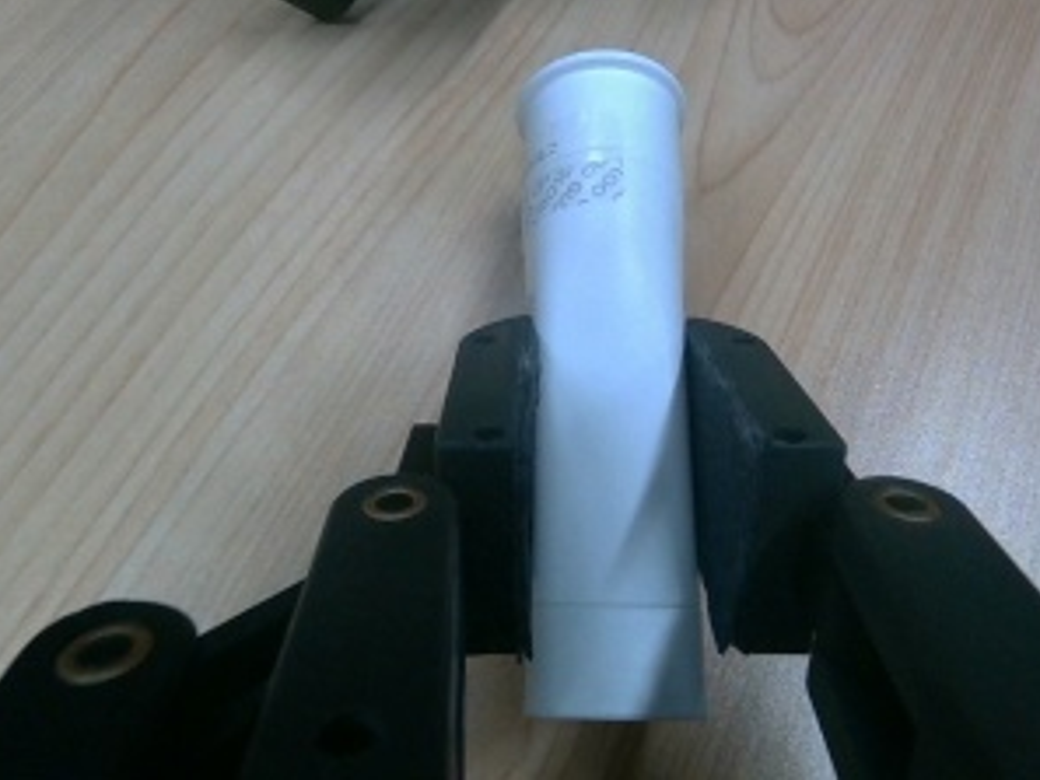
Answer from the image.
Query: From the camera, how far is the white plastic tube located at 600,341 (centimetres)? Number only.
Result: 9.3
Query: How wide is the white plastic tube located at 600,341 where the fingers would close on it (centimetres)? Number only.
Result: 1.8
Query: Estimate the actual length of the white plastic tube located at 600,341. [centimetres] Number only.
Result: 8.4
